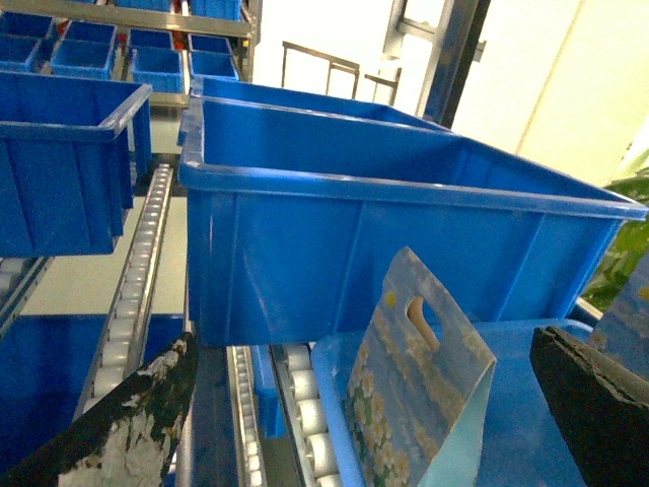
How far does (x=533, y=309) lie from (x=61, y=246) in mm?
584

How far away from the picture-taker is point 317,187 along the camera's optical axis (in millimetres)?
308

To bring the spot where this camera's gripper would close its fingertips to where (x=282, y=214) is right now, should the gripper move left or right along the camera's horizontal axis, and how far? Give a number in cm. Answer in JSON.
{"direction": "left", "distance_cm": 4.9}

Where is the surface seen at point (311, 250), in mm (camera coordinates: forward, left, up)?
(339, 20, 2)

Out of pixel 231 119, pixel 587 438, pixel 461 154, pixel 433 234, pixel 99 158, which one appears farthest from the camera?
pixel 461 154

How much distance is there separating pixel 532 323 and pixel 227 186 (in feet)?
1.22

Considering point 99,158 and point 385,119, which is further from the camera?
point 385,119

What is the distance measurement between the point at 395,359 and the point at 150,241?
465mm

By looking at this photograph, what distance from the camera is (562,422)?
0.09 meters

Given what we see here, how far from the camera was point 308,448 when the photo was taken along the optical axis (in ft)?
1.06

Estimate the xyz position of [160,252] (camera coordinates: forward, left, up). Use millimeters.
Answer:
(634, 272, 1)

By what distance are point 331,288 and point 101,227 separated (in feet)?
1.11

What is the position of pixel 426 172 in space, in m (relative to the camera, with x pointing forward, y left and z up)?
(0.742, -0.164, 0.144)

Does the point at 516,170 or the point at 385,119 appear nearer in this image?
the point at 516,170

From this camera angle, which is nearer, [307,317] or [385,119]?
[307,317]

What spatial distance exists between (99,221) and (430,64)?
70.4 centimetres

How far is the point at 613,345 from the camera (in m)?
0.36

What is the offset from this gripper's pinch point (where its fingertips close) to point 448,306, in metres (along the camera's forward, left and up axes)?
(0.136, -0.057, -0.009)

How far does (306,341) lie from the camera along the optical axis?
394 millimetres

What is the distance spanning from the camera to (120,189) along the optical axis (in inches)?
21.33

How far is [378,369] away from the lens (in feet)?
0.98

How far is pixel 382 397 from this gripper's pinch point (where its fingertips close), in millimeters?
205

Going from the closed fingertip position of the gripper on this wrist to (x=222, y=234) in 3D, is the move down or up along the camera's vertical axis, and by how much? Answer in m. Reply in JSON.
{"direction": "up", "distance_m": 0.036}

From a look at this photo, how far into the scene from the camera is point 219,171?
11.15 inches

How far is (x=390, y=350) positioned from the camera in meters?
0.28

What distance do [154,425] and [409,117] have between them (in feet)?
2.67

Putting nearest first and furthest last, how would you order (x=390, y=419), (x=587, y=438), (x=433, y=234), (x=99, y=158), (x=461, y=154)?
(x=587, y=438)
(x=390, y=419)
(x=433, y=234)
(x=99, y=158)
(x=461, y=154)
